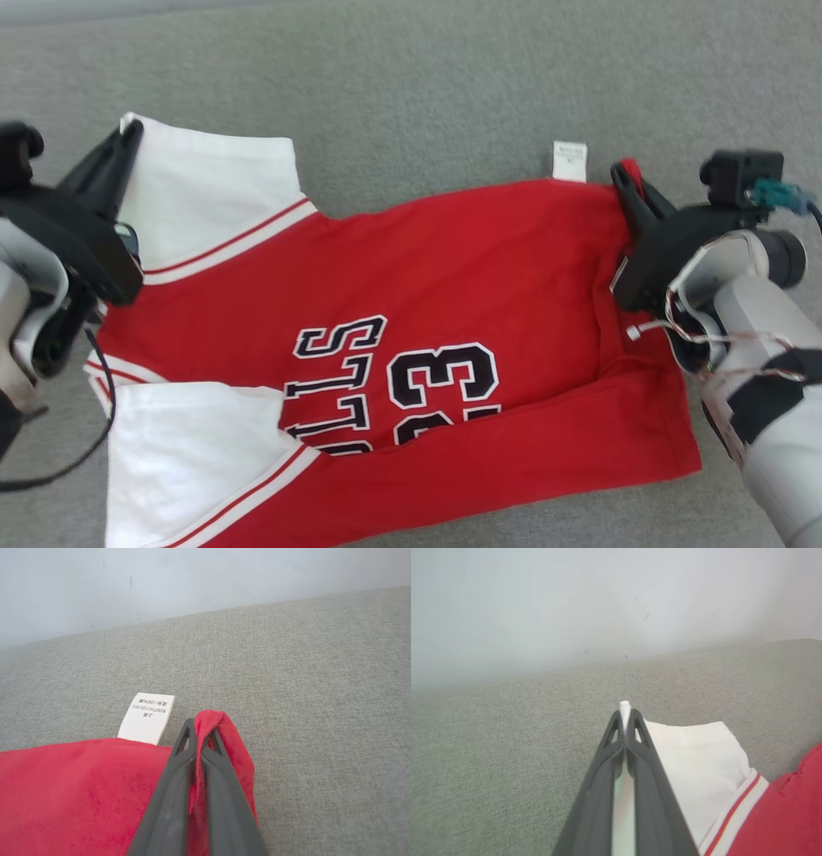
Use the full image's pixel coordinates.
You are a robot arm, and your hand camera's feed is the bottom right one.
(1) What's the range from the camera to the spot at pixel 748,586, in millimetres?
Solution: 448 mm.
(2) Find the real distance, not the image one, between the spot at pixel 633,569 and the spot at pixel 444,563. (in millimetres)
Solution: It's about 253 mm.
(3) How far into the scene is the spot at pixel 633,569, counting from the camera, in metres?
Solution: It's about 0.336 m away.
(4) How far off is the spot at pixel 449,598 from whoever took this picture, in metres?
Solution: Approximately 0.272 m.
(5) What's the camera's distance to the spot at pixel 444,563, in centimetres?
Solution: The spot at pixel 444,563 sits about 24.8 cm away.
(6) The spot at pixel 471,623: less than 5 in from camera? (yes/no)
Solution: no
